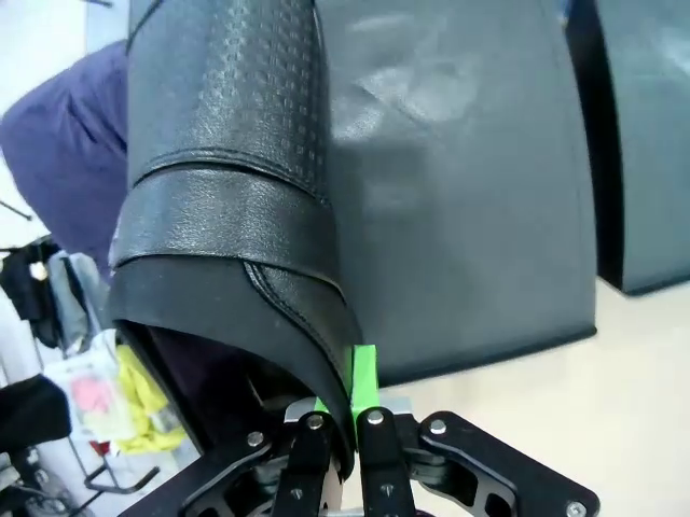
Estimate depth: the surface at <472, 406>. [mm]
299mm.
Hey, which is nearer the camera, the surface at <560, 218> or the surface at <143, 442>?
The surface at <560, 218>.
Of the surface at <551, 196> and the surface at <619, 450>, which sits deeper in the scene?
The surface at <619, 450>.
Tell me the distance from the camera to the surface at <217, 465>. [mm]
91mm.
